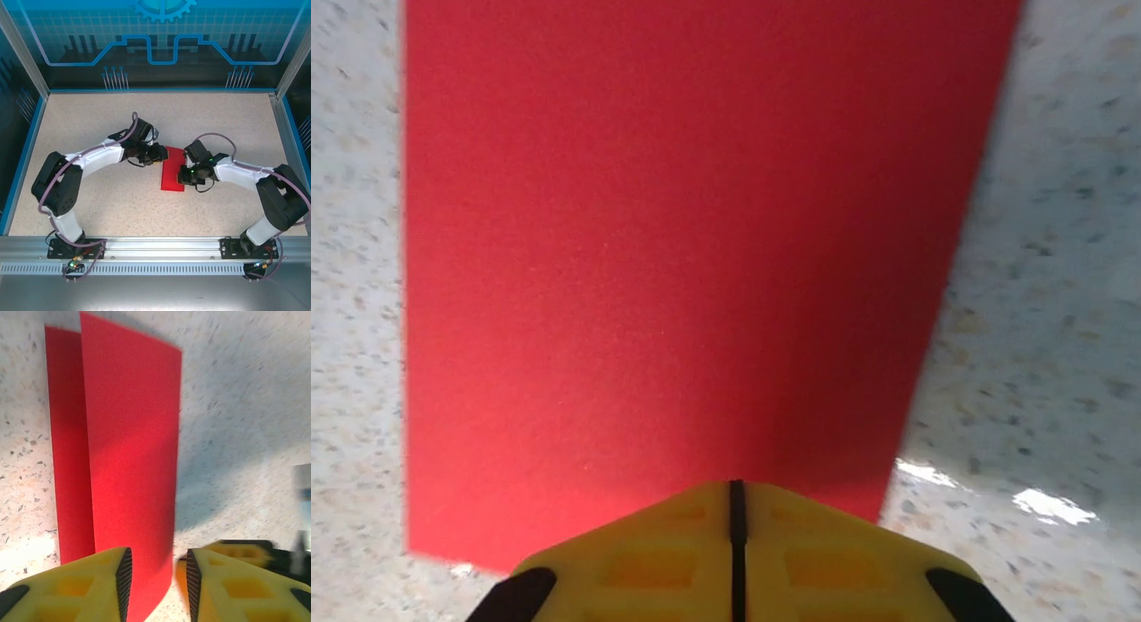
(1) I'd like the distance from the camera to the red sheet at <686, 242>.
A) 8 centimeters
B) 11 centimeters
C) 16 centimeters
D) 5 centimeters
Solution: B) 11 centimeters
(2) Depth ordering question: the spot at pixel <755, 143> in front of the spot at pixel <342, 120> relative to the camera?
A) No
B) Yes
Solution: B) Yes
(3) closer to camera: the spot at pixel <352, 260> or the spot at pixel <976, 3>?
A) the spot at pixel <352, 260>
B) the spot at pixel <976, 3>
Solution: B) the spot at pixel <976, 3>
(4) If I'm looking through this camera, how far away is the spot at pixel <1021, 111>?
A) 5 centimeters
B) 8 centimeters
Solution: B) 8 centimeters
(5) How far apart are the red sheet at <686, 242> and the spot at pixel <661, 276> in real space, point to point, in cm? Round it.
Solution: 1 centimeter
(6) Give me the range from the camera to the spot at pixel <661, 276>.
A) 37 centimeters
B) 21 centimeters
C) 7 centimeters
D) 12 centimeters
Solution: D) 12 centimeters
(7) Tell me the distance from the viewpoint to the spot at pixel <397, 249>.
A) 8 centimeters
B) 16 centimeters
Solution: B) 16 centimeters
(8) What is the distance between the spot at pixel <755, 143> and the spot at pixel <976, 3>, measured point to point?
A) 2 centimeters
B) 4 centimeters
C) 1 centimeter
Solution: B) 4 centimeters
